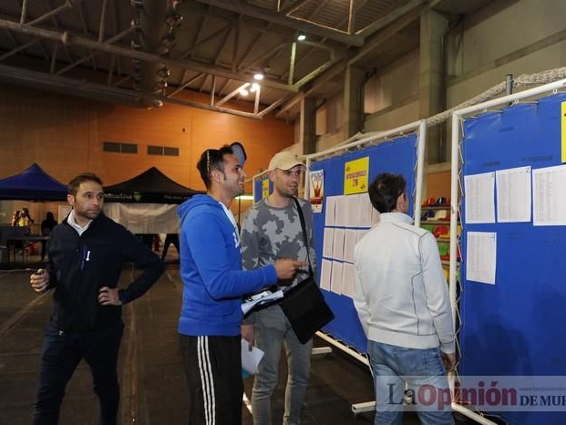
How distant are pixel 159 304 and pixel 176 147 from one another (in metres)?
10.1

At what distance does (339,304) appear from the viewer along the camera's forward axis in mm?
3547

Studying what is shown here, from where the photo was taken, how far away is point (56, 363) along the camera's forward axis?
1.91 metres

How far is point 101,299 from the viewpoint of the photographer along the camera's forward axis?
6.44ft

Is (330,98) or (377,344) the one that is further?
(330,98)

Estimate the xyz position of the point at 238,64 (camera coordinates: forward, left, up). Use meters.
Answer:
(12.26, 1.41, 4.69)

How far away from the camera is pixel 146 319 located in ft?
18.0

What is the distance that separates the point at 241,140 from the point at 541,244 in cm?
1481

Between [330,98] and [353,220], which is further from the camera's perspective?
[330,98]

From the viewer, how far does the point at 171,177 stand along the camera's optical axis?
15440 mm

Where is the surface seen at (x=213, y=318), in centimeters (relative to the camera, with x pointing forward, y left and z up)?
(148, 26, -41)

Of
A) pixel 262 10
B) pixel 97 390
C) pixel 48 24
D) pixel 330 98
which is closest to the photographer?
pixel 97 390

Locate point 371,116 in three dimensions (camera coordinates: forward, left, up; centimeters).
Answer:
(1153, -267, 290)

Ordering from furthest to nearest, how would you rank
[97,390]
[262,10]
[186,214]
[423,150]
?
1. [262,10]
2. [423,150]
3. [97,390]
4. [186,214]

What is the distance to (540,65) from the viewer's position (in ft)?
21.2

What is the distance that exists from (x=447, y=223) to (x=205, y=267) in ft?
18.8

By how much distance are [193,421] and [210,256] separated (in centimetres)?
65

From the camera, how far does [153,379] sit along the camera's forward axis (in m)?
3.41

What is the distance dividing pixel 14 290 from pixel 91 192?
7.00 meters

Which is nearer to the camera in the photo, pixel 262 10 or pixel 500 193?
pixel 500 193

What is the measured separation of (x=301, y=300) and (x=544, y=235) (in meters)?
1.26

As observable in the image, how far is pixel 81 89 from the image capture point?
11.6 meters

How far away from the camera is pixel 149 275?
2.22 metres
